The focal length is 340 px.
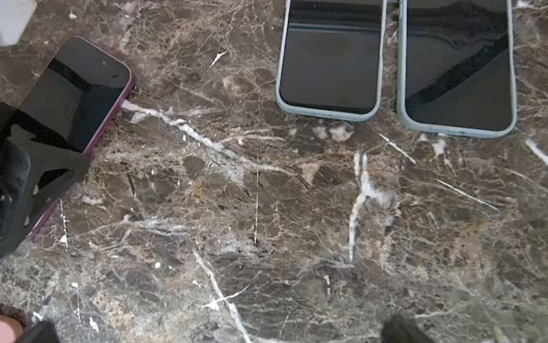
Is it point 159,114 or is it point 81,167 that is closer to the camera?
point 81,167

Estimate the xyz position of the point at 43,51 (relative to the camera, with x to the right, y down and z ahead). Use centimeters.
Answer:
(-19.7, -9.6, 25.2)

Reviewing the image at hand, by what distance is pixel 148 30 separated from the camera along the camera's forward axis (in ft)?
0.855

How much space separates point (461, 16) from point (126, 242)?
0.287 metres

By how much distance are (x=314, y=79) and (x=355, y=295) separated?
0.461 ft

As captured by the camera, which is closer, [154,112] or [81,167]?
[81,167]

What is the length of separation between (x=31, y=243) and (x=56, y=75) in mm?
124

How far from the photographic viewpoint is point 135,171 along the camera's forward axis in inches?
9.44

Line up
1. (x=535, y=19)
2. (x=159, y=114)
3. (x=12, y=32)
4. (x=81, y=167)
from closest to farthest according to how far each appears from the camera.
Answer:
(x=12, y=32)
(x=81, y=167)
(x=159, y=114)
(x=535, y=19)

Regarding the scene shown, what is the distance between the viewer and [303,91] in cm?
24.7

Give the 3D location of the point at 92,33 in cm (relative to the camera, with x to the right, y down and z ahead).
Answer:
(-15.5, -11.1, 25.8)

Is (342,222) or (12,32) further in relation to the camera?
(342,222)

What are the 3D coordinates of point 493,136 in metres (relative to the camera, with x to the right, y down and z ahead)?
(0.145, -0.024, 0.251)

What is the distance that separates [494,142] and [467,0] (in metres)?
0.100

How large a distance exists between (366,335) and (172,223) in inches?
5.65

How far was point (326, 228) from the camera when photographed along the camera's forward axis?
0.790 ft

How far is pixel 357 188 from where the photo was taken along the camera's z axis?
0.809 feet

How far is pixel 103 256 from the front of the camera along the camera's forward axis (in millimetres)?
228

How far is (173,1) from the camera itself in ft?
0.873

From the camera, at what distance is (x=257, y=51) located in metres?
0.262

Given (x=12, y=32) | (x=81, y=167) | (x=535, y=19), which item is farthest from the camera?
(x=535, y=19)

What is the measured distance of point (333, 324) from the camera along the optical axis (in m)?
0.231

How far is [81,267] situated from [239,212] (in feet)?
0.393
